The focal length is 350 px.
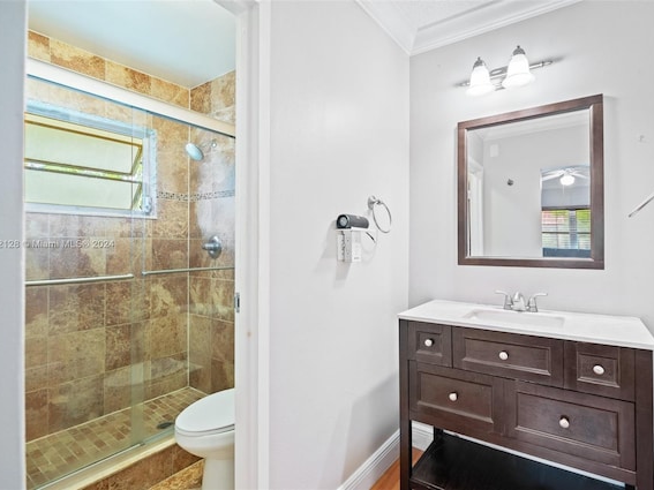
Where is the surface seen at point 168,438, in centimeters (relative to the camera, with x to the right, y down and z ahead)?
(-91, 112, 206)

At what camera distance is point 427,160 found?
2176 mm

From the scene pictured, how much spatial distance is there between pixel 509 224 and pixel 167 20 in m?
2.20

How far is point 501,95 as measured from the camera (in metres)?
1.95

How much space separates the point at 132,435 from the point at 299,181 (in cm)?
184

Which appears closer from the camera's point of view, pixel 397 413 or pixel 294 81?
pixel 294 81

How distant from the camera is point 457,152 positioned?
2.06 metres

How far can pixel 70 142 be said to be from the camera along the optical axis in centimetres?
221

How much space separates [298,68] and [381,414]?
1.79 metres

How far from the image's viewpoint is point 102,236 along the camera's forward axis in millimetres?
2353

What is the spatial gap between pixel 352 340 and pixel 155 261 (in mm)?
1594

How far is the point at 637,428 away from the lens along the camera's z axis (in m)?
1.21

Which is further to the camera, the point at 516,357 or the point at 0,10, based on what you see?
the point at 516,357

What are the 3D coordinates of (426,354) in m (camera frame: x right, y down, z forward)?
(0.47, 0.51, 1.64)

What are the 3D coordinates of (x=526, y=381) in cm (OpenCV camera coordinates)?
(82, 56, 141)

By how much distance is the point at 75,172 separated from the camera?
224 cm

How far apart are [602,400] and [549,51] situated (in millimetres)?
1688

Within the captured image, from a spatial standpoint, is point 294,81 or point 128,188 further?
point 128,188

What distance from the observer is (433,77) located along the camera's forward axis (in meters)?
2.15

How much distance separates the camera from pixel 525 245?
1874mm

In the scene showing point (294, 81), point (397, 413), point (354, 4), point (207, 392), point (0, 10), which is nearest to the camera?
point (0, 10)

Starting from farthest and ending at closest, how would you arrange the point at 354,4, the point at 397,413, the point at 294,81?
the point at 397,413
the point at 354,4
the point at 294,81

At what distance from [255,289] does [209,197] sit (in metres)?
1.50
